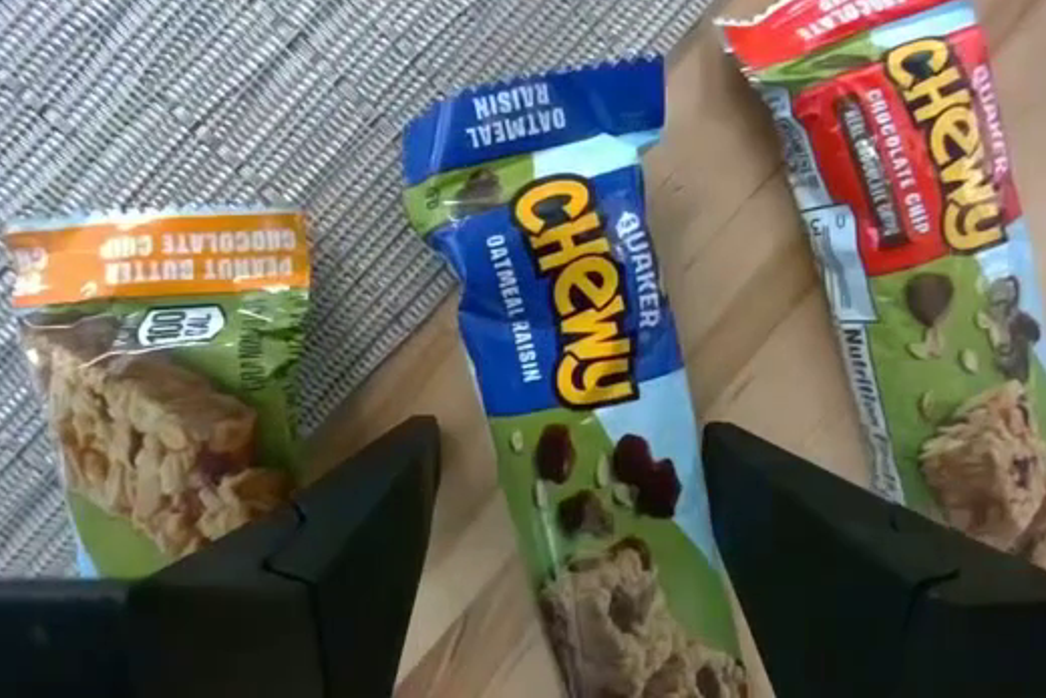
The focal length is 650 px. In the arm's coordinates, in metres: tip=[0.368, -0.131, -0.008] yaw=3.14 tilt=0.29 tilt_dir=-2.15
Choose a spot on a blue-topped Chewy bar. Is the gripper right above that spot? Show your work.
Blue-topped Chewy bar: at (556, 336)
Where the gripper would land: (580, 456)
Error right in the picture ≈ -0.009 m
Error up in the picture ≈ 0.023 m
Picture right, in the arm's axes = (cos(yaw), sin(yaw)) = (cos(3.14), sin(3.14)) = (-1.000, 0.002)
Picture up, in the arm's axes = (-sin(yaw), cos(yaw)) = (-0.002, -1.000)
Move = error right × picture right + error up × picture up = -0.009 × (-1.000, 0.002) + 0.023 × (-0.002, -1.000) = (0.009, -0.023) m
Goal = tip + move = (0.368, -0.131) + (0.009, -0.023) = (0.377, -0.154) m
Length of the move = √(0.009² + (-0.023)²) = 0.025 m
Lined up (within 0.02 m)? 0.025 ≥ 0.02, so no
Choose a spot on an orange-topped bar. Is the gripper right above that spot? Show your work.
Orange-topped bar: at (163, 379)
Where the gripper would land: (580, 456)
Error right in the picture ≈ -0.056 m
Error up in the picture ≈ 0.019 m
Picture right, in the arm's axes = (cos(yaw), sin(yaw)) = (cos(3.14), sin(3.14)) = (-1.000, 0.002)
Picture up, in the arm's axes = (-sin(yaw), cos(yaw)) = (-0.002, -1.000)
Move = error right × picture right + error up × picture up = -0.056 × (-1.000, 0.002) + 0.019 × (-0.002, -1.000) = (0.056, -0.019) m
Goal = tip + move = (0.368, -0.131) + (0.056, -0.019) = (0.424, -0.150) m
Length of the move = √(0.056² + (-0.019)²) = 0.059 m
Lined up (within 0.02 m)? 0.059 ≥ 0.02, so no
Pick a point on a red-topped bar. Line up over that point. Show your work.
Red-topped bar: at (918, 238)
Where the gripper would land: (580, 456)
Error right in the picture ≈ 0.045 m
Error up in the picture ≈ 0.036 m
Picture right, in the arm's axes = (cos(yaw), sin(yaw)) = (cos(3.14), sin(3.14)) = (-1.000, 0.002)
Picture up, in the arm's axes = (-sin(yaw), cos(yaw)) = (-0.002, -1.000)
Move = error right × picture right + error up × picture up = 0.045 × (-1.000, 0.002) + 0.036 × (-0.002, -1.000) = (-0.045, -0.036) m
Goal = tip + move = (0.368, -0.131) + (-0.045, -0.036) = (0.323, -0.167) m
Length of the move = √((-0.045)² + (-0.036)²) = 0.058 m
Already lined up (within 0.02 m)? 0.058 ≥ 0.02, so no
